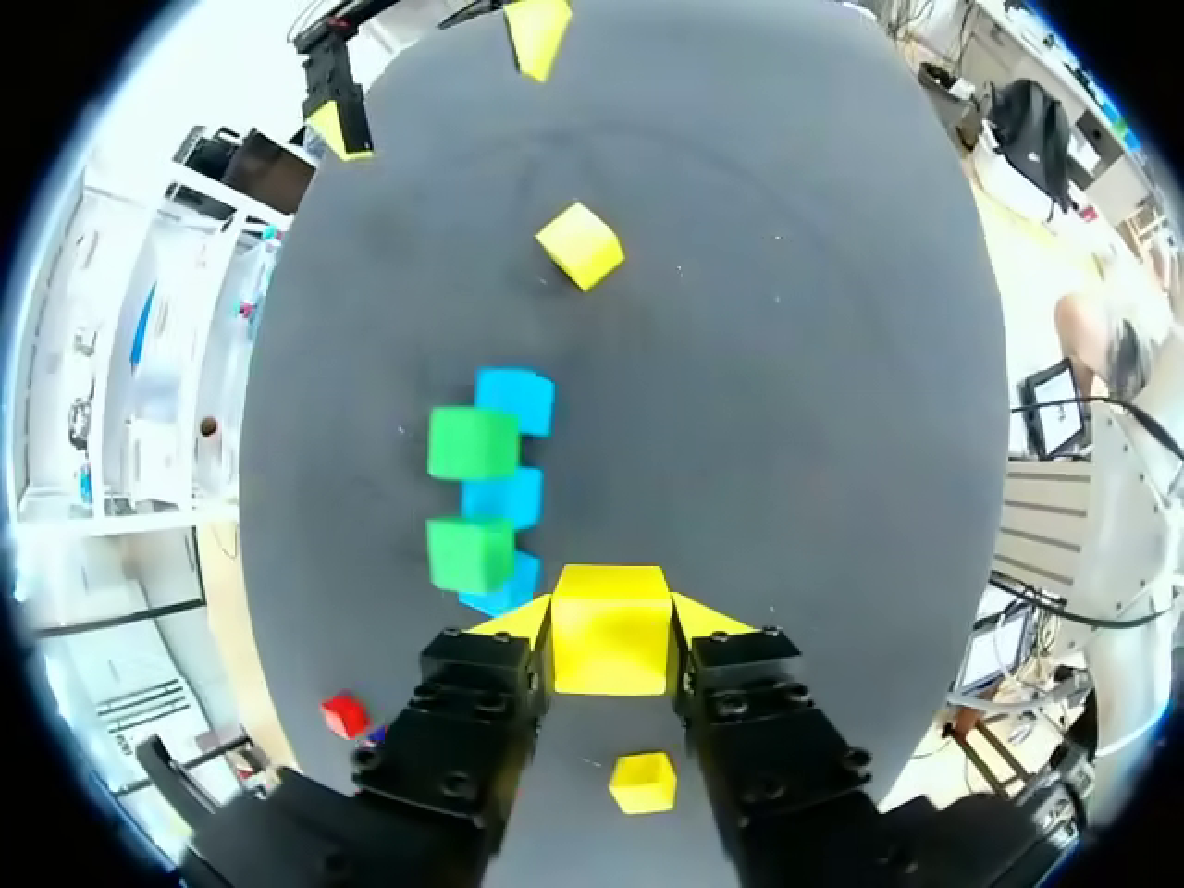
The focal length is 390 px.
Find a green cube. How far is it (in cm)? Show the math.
Pixel: (470, 439)
Opposite edges: (473, 407), (473, 478)
Size in pixels = 478 - 407 = 71 px
True size ~ 2.9 cm
Depth = focal length * true size / size in pixels = 390 * 2.9 / 71 = 15.9 cm
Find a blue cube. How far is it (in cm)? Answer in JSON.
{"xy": [520, 587], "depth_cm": 19.1}
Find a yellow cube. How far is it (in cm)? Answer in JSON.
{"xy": [581, 245], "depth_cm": 17.5}
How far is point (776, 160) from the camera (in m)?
0.182
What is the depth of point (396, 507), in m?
0.231
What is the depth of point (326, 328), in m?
0.256
